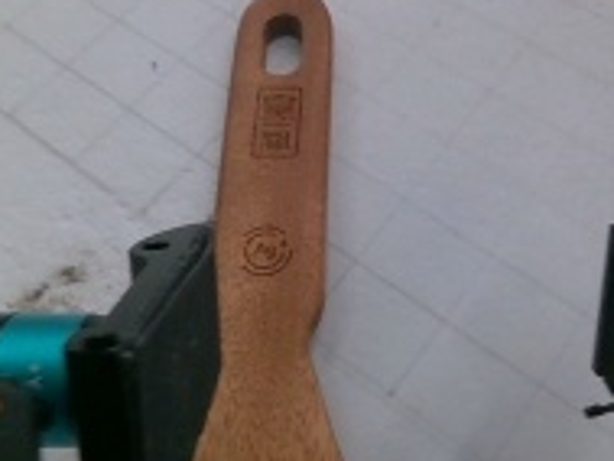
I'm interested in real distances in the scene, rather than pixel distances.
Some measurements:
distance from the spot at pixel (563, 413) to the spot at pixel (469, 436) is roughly 0.8in
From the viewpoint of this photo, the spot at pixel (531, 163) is 6.7in away.
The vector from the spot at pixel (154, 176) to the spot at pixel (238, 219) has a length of 1.1in.
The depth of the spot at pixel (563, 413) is 5.6in.
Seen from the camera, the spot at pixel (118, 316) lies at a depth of 3.1in.
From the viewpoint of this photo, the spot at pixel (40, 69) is 7.5in away.
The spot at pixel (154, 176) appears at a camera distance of 6.8in.
